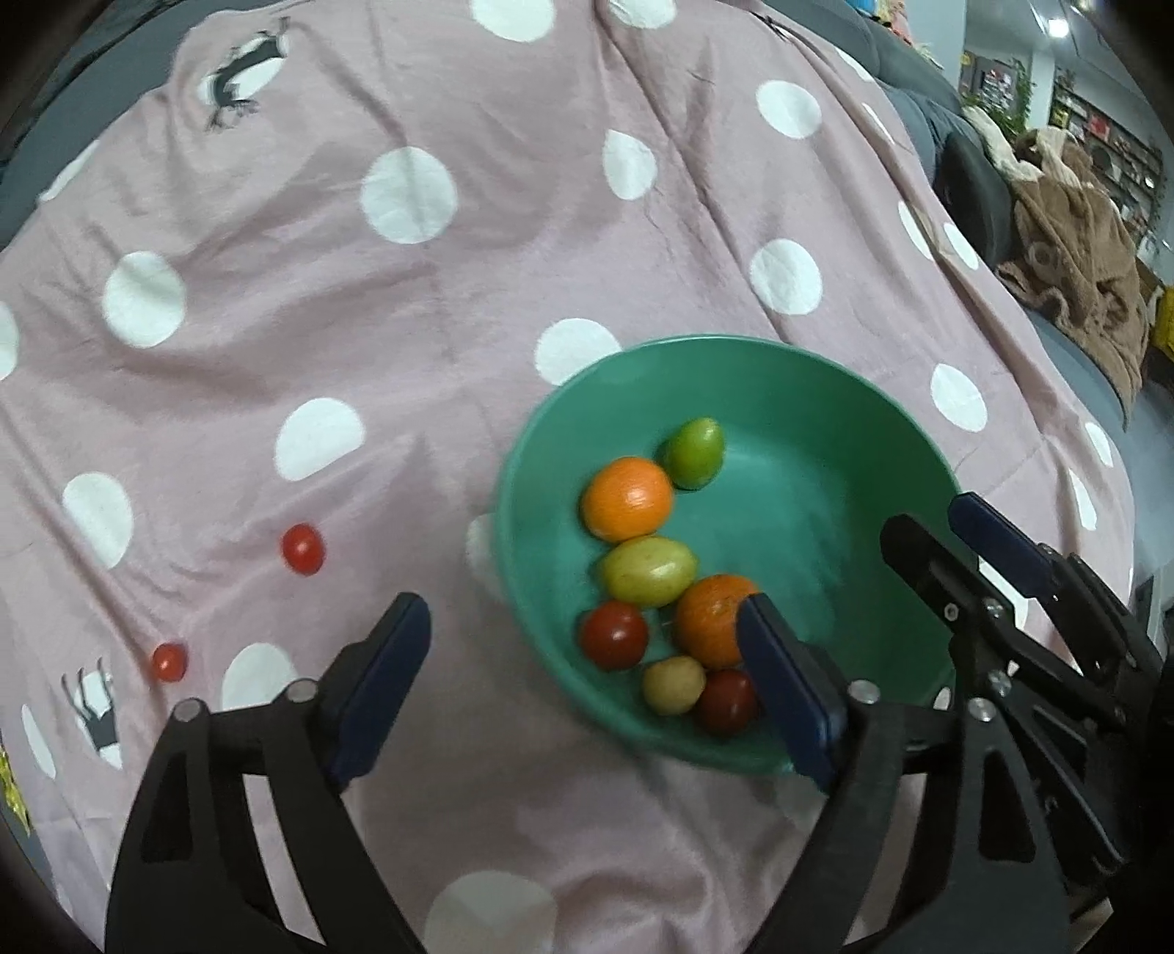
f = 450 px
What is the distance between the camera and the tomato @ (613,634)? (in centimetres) 18.2 centimetres
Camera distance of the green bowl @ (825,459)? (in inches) 9.4 inches
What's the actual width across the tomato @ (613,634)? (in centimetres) 3.0 centimetres
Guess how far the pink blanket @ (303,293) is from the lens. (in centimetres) 23.2 centimetres
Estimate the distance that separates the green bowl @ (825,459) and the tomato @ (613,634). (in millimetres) 160 millimetres
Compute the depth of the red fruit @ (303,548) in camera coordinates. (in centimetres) 22.4 centimetres
